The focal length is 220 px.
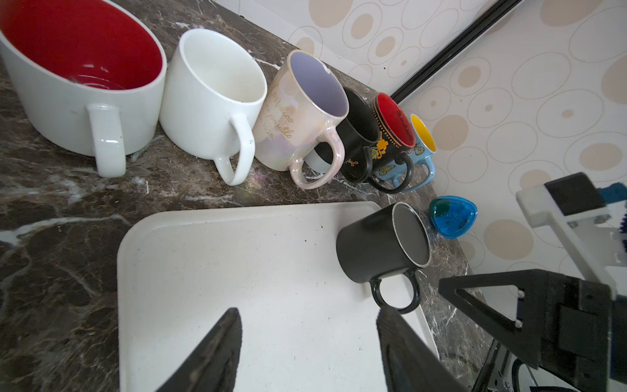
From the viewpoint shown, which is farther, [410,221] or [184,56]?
[410,221]

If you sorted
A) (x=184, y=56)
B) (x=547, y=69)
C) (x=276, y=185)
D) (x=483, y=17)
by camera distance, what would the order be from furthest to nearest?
(x=483, y=17), (x=547, y=69), (x=276, y=185), (x=184, y=56)

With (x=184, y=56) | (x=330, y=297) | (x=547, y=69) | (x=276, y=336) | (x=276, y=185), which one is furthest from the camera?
(x=547, y=69)

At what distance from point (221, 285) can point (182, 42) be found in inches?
7.94

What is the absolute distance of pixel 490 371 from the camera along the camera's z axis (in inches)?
17.11

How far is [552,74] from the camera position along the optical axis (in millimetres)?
538

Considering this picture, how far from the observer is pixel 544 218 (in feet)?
0.613

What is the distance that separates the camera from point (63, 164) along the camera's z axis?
0.573 feet

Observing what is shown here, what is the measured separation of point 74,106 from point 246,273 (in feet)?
0.578

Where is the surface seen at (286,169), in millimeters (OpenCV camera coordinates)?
(-34, -36, 304)

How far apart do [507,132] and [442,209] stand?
293mm

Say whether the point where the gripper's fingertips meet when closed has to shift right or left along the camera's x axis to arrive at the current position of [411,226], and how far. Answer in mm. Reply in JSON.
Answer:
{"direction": "right", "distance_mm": 127}

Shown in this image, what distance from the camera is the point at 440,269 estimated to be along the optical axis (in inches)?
19.44

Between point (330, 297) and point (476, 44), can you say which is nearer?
point (330, 297)

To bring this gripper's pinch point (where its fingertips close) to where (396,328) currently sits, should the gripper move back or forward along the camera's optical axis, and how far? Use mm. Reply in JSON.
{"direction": "back", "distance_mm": 17}

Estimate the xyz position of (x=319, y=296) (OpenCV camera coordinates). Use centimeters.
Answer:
(1.0, 11.4, 26.7)

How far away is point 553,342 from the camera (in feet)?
0.531

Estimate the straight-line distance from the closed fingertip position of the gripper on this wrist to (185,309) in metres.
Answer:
0.140

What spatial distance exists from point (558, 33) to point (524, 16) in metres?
0.093

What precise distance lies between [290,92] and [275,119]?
3.5cm

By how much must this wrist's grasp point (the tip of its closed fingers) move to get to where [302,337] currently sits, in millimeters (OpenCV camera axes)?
(-8, 89, 140)

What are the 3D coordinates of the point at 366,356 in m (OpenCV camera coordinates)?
(0.070, 0.188, 0.275)

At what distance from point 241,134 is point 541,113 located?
749 mm

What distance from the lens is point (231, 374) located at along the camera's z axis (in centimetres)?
8.3

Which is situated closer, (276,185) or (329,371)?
(329,371)

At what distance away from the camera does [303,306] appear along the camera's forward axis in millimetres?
250

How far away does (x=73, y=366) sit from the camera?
138 mm
